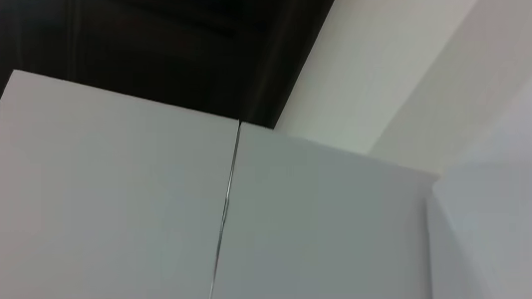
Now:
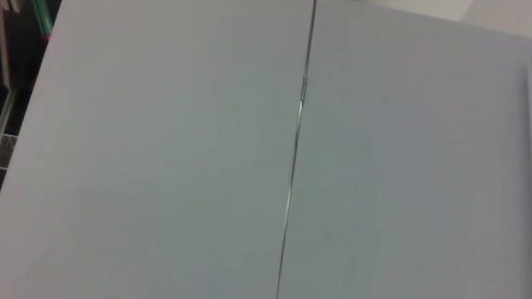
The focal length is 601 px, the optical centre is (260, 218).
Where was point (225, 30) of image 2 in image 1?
[153, 150]
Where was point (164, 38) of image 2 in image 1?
[94, 154]
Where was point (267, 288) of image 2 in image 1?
out of view
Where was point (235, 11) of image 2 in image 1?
[164, 134]
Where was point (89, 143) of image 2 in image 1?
[8, 252]
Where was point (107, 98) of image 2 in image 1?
[31, 209]
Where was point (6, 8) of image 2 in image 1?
out of view
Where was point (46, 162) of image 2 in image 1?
out of view
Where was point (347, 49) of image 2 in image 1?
[266, 174]
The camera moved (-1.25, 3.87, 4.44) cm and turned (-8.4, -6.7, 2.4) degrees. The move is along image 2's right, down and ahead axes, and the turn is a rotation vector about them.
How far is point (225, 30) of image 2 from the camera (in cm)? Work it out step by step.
Same point in image 1: (153, 150)
Lens distortion: small
Corrected for the turn = (153, 150) rotated by (8.4, 6.7, -2.4) degrees = (218, 63)
Disparity in y = 63 - 30 = 33 px
Pixels from centre = 63 - 218 = -155 px
Depth = (focal length * move down - pixels from centre * move ahead) / disparity = (601 * 3.87 - (-155) * 4.44) / 33 = (2325.87 - (-688.2)) / 33 = 3014.07 / 33 = 91.3 cm
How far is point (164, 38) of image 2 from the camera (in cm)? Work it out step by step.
Same point in image 1: (94, 154)
Lens distortion: small
Corrected for the turn = (94, 154) rotated by (8.4, 6.7, -2.4) degrees = (160, 71)
Disparity in y = 71 - 38 = 33 px
Pixels from centre = 71 - 218 = -147 px
Depth = (focal length * move down - pixels from centre * move ahead) / disparity = (601 * 3.87 - (-147) * 4.44) / 33 = (2325.87 - (-652.68)) / 33 = 2978.55 / 33 = 90.3 cm
